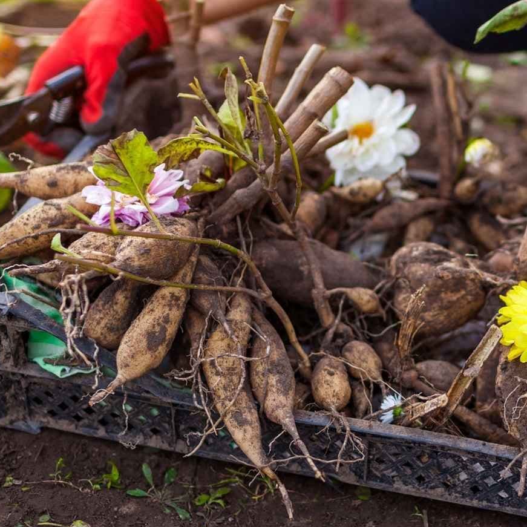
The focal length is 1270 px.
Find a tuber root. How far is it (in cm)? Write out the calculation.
Location: (276, 382)
Opposite edges: (252, 310), (320, 479)
Apparent size = √((320 − 252)² + (479 − 310)²) = 182 px
Actual size ≈ 11.7 cm
Distance from the camera = focal length × actual size / apparent size = 1270 × 11.7 / 182 = 81.6 cm
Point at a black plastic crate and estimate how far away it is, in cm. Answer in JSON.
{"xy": [429, 452], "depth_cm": 81.6}
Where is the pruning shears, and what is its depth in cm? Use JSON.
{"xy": [43, 108], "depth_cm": 94.3}
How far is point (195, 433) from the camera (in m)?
0.829
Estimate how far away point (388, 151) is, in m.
0.960
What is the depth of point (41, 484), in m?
0.849
